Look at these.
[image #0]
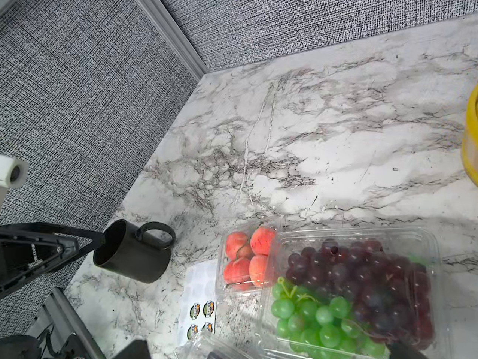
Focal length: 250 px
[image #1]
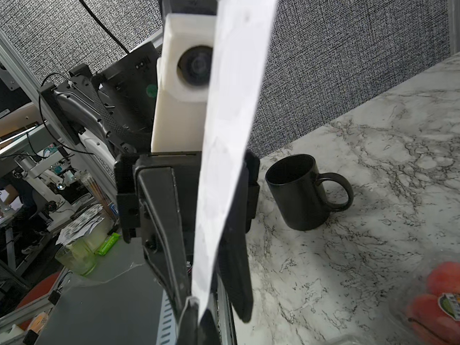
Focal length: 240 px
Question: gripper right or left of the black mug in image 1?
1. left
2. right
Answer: 1. left

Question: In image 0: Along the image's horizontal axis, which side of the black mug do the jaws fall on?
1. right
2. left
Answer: 1. right

